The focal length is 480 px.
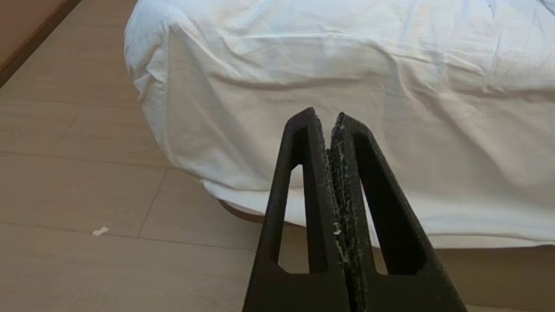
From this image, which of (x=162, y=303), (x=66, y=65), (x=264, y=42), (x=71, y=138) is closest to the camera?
(x=264, y=42)

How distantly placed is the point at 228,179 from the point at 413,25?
29.4 centimetres

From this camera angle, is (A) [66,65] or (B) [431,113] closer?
(B) [431,113]

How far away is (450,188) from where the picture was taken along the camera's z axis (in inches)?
22.25

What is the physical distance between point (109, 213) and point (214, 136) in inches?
20.59

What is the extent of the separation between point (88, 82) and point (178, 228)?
23.47 inches

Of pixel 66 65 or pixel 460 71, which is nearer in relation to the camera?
pixel 460 71

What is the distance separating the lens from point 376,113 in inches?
20.54

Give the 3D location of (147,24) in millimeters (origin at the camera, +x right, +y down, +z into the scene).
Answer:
(-144, -146, 539)

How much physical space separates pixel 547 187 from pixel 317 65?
0.295 m

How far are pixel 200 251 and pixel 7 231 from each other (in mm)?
400

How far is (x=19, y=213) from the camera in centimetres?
102.2

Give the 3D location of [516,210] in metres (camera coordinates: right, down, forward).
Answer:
(0.284, 0.065, 0.560)

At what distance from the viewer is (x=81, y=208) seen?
3.355ft

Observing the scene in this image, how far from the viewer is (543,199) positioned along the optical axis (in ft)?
1.787

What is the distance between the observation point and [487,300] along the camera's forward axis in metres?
0.828

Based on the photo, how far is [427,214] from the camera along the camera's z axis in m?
0.579

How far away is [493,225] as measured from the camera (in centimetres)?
56.8

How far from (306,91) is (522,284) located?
1.737 ft

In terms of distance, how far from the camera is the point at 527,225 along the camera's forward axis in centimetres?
56.2

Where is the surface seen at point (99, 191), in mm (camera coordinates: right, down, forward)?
(-384, 77, 1054)

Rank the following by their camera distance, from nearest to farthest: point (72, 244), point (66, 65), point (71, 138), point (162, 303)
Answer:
point (162, 303) < point (72, 244) < point (71, 138) < point (66, 65)

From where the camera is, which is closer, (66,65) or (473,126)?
(473,126)
